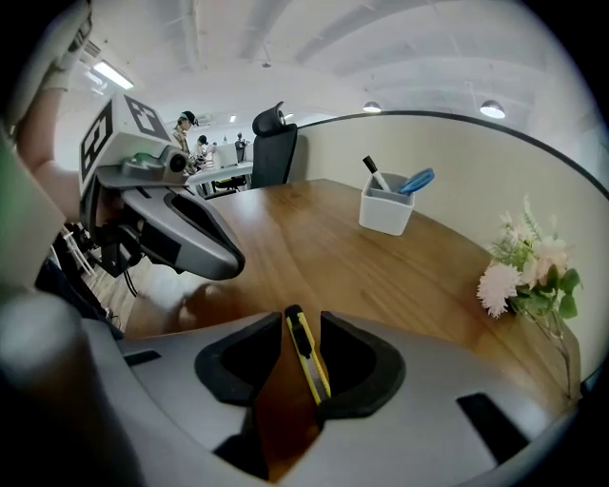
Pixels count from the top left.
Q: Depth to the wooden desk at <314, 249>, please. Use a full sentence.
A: The range from the camera to the wooden desk at <314, 249> is 8.4 inches.
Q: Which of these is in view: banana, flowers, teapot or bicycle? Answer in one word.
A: Flowers
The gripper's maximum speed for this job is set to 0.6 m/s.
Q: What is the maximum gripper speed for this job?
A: 0.6 m/s
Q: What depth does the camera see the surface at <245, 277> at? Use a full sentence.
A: The distance from the camera to the surface at <245, 277> is 6.7 inches.
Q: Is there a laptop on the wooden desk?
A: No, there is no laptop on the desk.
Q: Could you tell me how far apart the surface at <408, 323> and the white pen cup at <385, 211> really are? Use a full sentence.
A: The Euclidean distance from the surface at <408, 323> to the white pen cup at <385, 211> measures 6.9 inches.
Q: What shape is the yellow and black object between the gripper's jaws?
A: It is long, narrow and mostly straight.
